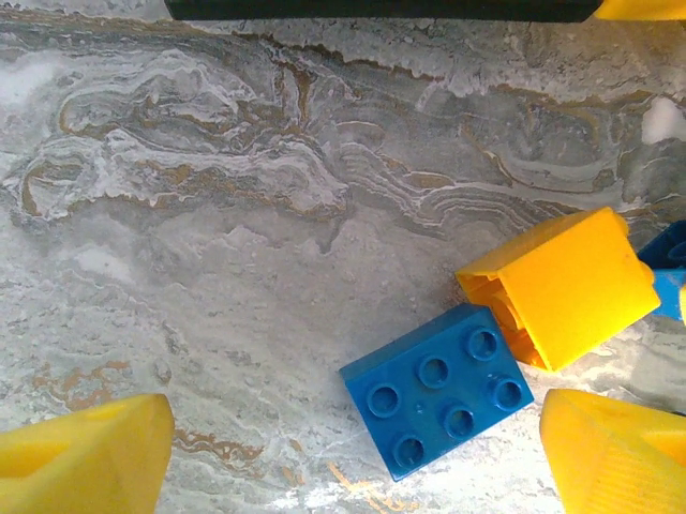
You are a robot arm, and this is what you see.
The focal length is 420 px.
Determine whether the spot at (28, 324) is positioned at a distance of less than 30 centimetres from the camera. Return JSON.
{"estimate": true}

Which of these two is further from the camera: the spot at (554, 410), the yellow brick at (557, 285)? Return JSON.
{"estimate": "yellow brick at (557, 285)"}

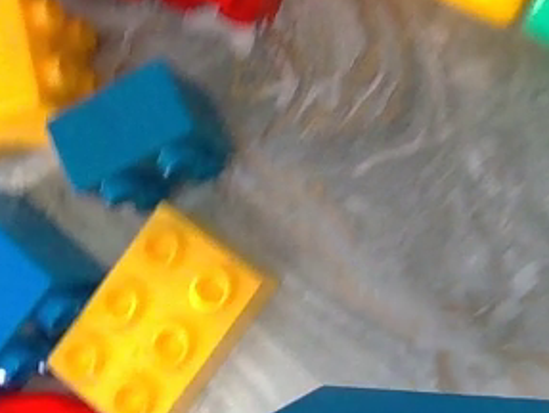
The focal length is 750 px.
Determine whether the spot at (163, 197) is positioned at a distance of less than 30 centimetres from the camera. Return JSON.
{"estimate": true}

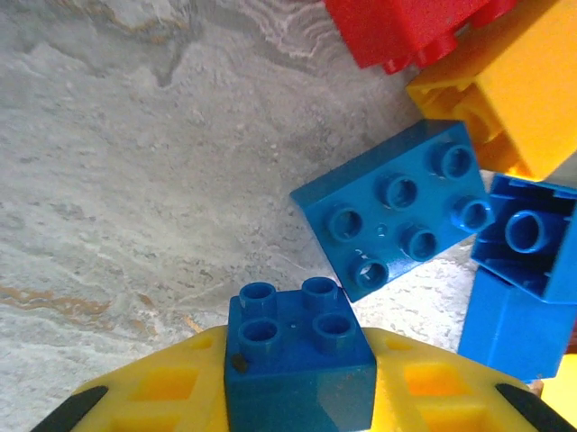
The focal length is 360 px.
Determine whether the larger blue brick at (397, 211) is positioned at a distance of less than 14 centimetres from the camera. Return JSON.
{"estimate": true}

